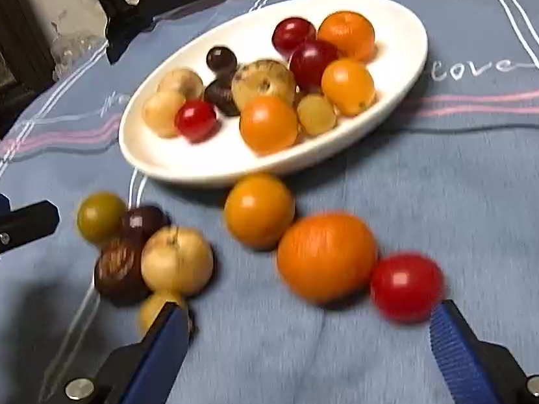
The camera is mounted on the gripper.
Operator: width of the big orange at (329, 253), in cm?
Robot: around 4.3 centimetres
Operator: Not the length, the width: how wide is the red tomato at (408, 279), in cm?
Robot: around 3.0 centimetres
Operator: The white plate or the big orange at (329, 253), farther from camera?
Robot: the white plate
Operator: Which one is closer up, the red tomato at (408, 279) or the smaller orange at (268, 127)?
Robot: the red tomato
